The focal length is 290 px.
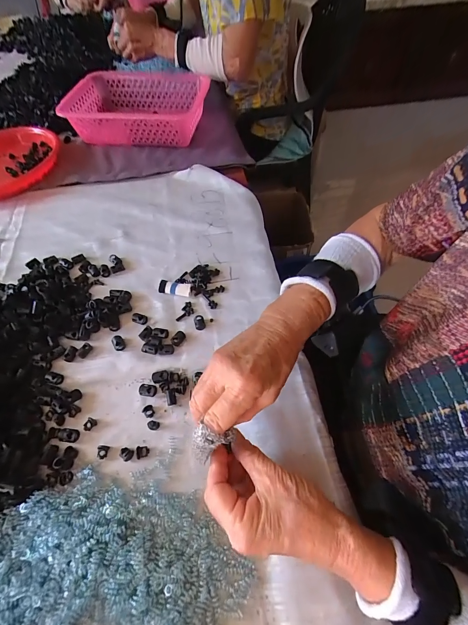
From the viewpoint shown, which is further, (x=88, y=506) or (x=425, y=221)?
(x=88, y=506)

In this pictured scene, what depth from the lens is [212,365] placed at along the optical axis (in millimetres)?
245

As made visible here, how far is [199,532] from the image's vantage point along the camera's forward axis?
274 mm

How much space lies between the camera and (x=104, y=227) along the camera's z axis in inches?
19.73

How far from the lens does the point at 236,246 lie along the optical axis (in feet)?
1.521

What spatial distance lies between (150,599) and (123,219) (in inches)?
19.92

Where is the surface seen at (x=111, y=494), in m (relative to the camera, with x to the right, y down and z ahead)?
(-0.124, 0.184, 0.291)

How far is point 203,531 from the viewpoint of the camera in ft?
0.900

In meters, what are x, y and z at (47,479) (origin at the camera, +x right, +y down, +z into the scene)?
(-0.195, 0.174, 0.301)

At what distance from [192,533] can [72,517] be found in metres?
0.115

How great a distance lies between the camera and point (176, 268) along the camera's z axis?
44.7 cm

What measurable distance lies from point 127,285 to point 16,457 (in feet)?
0.797

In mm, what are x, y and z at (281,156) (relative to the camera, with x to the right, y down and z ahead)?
(121, -400, 739)

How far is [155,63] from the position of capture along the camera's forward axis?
608 millimetres

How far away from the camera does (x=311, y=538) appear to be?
20.6cm

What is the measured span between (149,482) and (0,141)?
738mm

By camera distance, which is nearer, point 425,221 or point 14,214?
point 425,221

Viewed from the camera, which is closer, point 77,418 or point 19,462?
point 19,462

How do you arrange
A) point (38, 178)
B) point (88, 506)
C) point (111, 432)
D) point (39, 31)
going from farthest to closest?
point (39, 31) → point (38, 178) → point (111, 432) → point (88, 506)

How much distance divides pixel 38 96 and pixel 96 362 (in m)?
0.665

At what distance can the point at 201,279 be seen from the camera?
425 millimetres

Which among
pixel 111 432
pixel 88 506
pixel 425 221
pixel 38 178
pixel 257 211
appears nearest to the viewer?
pixel 425 221

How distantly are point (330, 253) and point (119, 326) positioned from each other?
0.289 m
